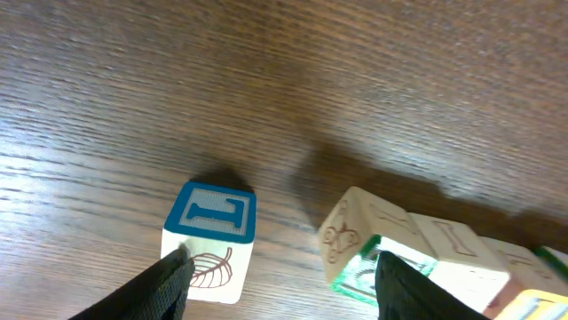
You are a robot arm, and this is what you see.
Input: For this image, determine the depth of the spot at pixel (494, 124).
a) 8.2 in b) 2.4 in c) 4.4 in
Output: c
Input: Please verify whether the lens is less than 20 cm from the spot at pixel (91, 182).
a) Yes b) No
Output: a
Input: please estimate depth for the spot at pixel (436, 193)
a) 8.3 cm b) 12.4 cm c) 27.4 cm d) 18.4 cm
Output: b
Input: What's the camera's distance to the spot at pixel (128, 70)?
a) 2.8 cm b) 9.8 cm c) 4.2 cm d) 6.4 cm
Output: b
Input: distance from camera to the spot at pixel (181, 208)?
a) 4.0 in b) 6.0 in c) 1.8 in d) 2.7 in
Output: a
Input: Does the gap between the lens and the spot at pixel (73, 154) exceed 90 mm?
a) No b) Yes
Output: b
